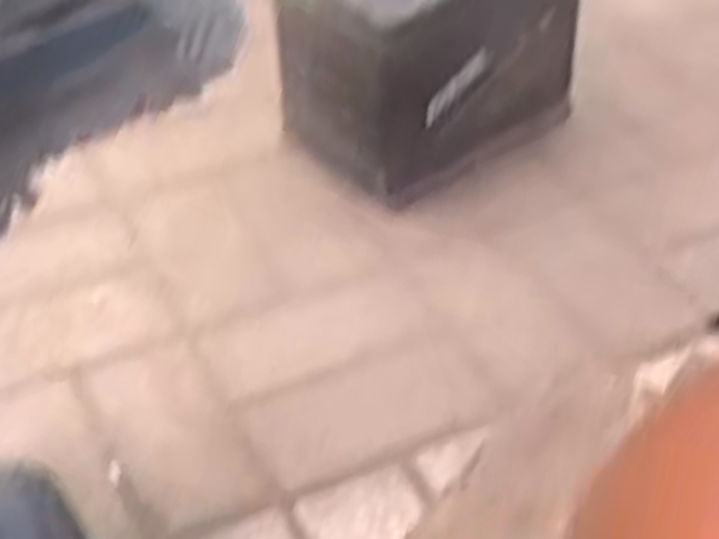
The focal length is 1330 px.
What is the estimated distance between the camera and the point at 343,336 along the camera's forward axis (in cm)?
109.4

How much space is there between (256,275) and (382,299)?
0.151 meters

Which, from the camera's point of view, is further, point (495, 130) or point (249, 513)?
point (495, 130)

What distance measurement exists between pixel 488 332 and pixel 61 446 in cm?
35.0

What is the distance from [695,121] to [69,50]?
0.702 metres

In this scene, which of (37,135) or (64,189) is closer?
(37,135)

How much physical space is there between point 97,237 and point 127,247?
0.029m

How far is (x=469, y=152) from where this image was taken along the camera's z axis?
123.6 centimetres

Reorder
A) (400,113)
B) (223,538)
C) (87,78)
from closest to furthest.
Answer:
(87,78), (223,538), (400,113)

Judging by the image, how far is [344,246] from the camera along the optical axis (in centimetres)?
121.2

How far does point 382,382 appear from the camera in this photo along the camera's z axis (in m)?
1.081

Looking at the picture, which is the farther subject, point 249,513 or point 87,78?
point 249,513

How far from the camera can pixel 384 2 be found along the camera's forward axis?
3.614 ft

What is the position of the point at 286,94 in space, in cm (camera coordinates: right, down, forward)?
(-7.0, -16.8, 127.0)

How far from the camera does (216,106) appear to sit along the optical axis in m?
1.330

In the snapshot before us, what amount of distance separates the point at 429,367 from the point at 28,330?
0.337m

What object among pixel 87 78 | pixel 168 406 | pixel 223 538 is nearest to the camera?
pixel 87 78

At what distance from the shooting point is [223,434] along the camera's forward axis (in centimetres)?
106.1

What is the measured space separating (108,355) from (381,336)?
22.9 centimetres

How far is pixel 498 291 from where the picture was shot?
1124mm

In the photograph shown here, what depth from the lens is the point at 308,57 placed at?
3.887ft

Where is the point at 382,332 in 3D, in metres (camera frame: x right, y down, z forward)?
(0.019, 0.052, 1.097)

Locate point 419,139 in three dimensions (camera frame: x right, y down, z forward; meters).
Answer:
(0.054, -0.118, 1.200)
